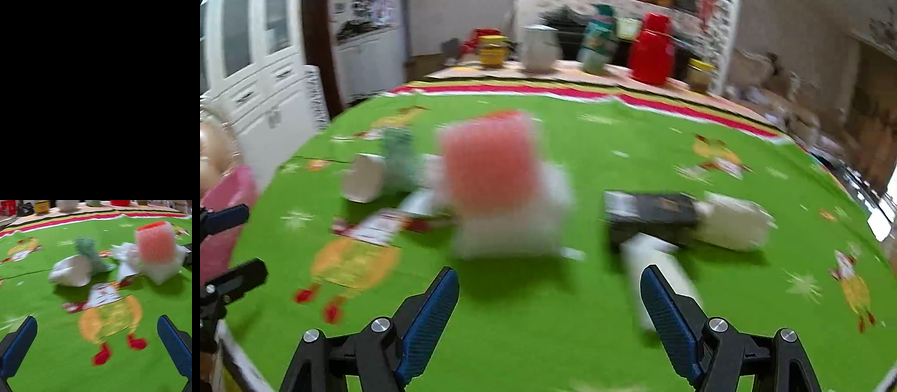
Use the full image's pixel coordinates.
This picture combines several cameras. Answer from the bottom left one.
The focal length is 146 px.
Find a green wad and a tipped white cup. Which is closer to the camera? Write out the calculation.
Green wad: at (90, 253), depth ≈ 25.4 cm
Tipped white cup: at (71, 272), depth ≈ 22.4 cm
Depths: 22.4 < 25.4
Closer to the camera: tipped white cup
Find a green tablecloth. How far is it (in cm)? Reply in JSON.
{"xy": [50, 357], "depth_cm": 15.5}
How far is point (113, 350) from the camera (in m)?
0.165
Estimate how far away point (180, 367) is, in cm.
6.6
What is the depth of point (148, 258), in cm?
24.8
